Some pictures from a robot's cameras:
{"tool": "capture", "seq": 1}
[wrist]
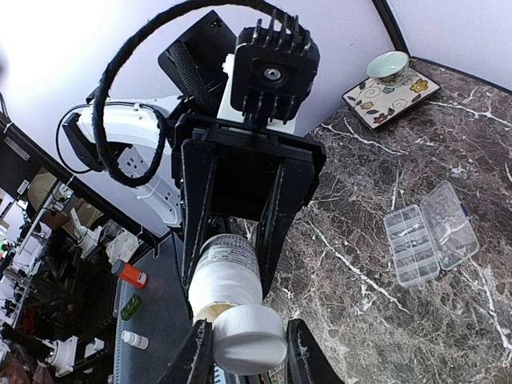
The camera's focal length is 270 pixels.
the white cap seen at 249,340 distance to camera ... 8.3cm
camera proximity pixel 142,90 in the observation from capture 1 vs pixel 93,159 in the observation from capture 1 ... pixel 93,159 in the observation from capture 1
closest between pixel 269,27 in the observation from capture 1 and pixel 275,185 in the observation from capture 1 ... pixel 269,27 in the observation from capture 1
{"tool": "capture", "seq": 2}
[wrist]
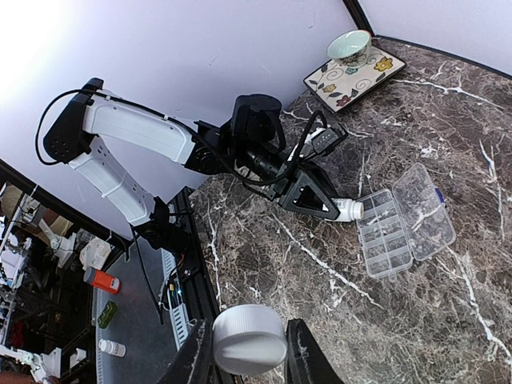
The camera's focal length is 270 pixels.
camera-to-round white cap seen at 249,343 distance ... 8.3cm
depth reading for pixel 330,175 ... 48.9cm
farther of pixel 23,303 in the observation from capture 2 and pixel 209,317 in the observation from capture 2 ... pixel 23,303 in the observation from capture 2
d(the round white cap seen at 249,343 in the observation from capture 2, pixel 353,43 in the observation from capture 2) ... 69.6cm
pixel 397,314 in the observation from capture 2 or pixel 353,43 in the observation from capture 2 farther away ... pixel 353,43 in the observation from capture 2
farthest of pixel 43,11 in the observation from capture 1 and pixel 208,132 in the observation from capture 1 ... pixel 43,11 in the observation from capture 1
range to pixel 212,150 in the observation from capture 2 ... 41.3cm
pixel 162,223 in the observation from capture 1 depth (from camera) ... 86.5cm
